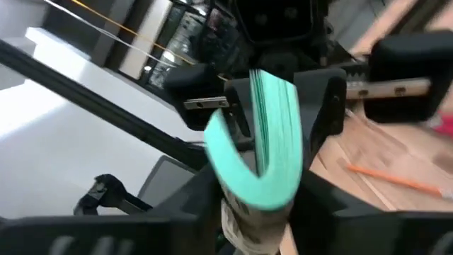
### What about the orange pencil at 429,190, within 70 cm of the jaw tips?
Yep.

